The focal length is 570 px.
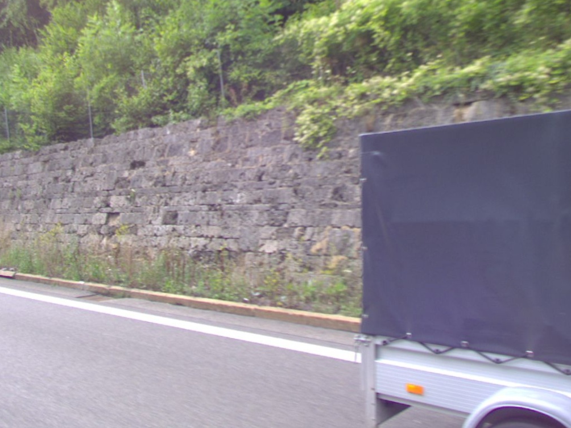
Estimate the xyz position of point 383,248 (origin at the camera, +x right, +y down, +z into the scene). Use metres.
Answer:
(0.52, 0.18, 3.01)

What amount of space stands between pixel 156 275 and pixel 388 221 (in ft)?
24.4

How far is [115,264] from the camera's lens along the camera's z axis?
35.5ft

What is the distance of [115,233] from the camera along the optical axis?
12195 millimetres

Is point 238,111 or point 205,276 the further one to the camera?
point 238,111

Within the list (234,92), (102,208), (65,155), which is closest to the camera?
(234,92)

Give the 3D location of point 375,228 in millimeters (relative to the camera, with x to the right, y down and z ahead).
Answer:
(482, 75, 3048)

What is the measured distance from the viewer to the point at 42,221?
14.6m

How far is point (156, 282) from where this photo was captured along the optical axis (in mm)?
9752

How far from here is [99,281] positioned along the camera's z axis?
10.9 metres

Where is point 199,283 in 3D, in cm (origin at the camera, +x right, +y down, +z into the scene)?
(-144, 112, 947)

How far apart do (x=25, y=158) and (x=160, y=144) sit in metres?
6.51

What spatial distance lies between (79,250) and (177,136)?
365 centimetres

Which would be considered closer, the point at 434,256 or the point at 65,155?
the point at 434,256

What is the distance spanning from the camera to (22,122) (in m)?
17.9

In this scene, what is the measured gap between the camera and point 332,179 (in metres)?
3.26

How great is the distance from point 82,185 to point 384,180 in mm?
11882

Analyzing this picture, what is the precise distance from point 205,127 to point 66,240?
4967 mm

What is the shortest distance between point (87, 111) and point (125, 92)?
196 cm

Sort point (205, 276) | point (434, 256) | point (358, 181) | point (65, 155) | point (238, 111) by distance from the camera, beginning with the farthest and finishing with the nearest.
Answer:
1. point (65, 155)
2. point (238, 111)
3. point (205, 276)
4. point (358, 181)
5. point (434, 256)

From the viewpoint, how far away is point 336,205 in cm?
323

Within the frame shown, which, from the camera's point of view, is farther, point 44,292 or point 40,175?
point 40,175

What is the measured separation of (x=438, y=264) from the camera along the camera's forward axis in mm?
2799
